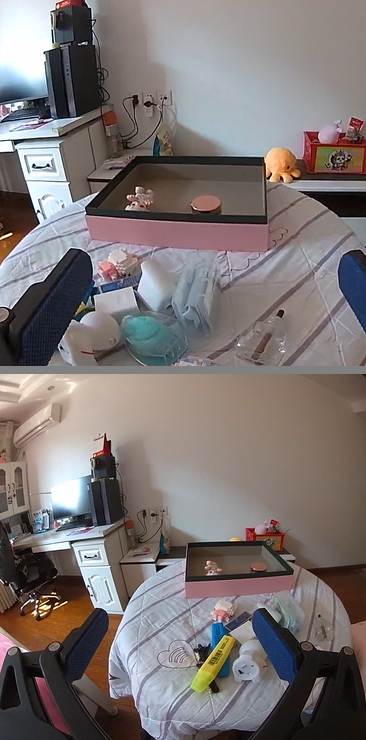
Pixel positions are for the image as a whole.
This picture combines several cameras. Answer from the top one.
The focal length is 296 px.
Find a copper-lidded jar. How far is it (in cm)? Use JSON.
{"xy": [207, 205], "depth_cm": 43.1}
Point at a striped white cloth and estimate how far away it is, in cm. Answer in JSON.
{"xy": [304, 272], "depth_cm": 35.8}
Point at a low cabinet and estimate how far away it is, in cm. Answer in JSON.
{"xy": [343, 191], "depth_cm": 125.4}
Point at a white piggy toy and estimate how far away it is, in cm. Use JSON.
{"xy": [87, 339], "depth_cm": 22.4}
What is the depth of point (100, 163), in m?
1.534
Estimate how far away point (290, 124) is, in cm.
156.8
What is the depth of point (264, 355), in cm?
23.6
